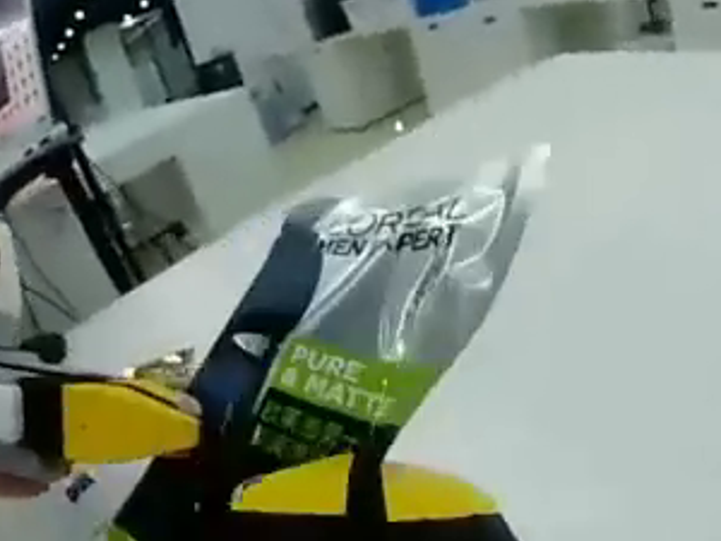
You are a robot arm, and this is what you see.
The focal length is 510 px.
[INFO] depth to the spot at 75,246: 161 centimetres
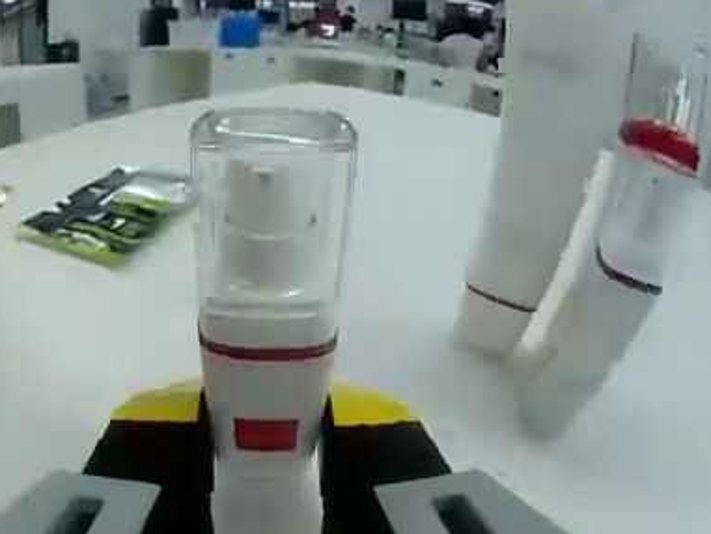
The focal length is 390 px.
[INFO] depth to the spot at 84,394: 14 centimetres
